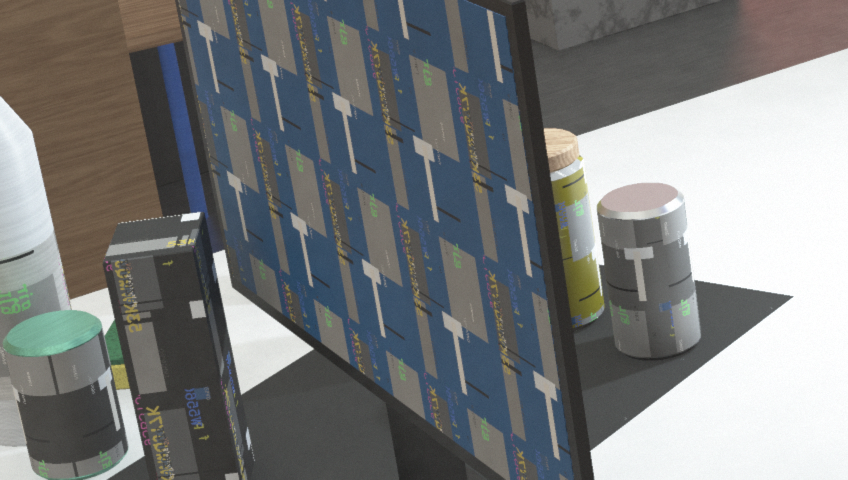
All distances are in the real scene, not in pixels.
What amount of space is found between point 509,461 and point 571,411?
4.35 inches

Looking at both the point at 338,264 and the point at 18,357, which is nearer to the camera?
the point at 338,264

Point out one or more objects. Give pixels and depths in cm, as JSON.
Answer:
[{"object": "box", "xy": [177, 350], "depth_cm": 176.2}]

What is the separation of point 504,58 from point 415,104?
0.443 feet

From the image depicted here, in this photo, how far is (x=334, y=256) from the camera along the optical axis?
1646mm

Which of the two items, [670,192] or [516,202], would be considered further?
[670,192]

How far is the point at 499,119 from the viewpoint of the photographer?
4.433ft

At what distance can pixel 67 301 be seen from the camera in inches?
77.14

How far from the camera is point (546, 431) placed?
1.421 meters

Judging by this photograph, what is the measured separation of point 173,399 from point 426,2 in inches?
19.18

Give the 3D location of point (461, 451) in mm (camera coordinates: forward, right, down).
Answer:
(1549, 23, 128)

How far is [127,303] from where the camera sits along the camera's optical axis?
5.740 ft

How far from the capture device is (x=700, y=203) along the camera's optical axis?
2205 mm

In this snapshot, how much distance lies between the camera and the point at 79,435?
187.4 cm

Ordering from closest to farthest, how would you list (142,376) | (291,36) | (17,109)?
1. (291,36)
2. (142,376)
3. (17,109)

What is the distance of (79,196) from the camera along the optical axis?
131.81 inches

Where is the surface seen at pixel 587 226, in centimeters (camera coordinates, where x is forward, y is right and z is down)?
(197.7, 12.7, -1.0)

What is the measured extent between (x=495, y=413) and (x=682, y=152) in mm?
886
